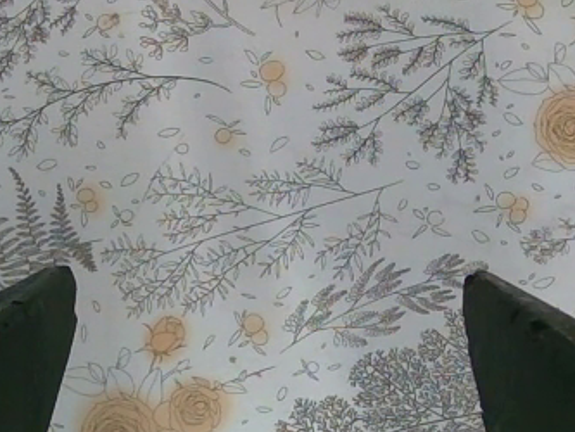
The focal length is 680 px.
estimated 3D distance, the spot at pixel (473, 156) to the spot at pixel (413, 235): 51 millimetres.
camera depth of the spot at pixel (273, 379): 341 millimetres.
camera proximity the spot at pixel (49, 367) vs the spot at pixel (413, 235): The spot at pixel (49, 367).
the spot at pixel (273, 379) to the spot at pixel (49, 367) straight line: 219 millimetres.
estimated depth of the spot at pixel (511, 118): 347 millimetres.
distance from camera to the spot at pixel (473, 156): 346 millimetres.
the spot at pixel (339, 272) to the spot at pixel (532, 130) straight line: 123 millimetres.
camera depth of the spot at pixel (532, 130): 346 millimetres.
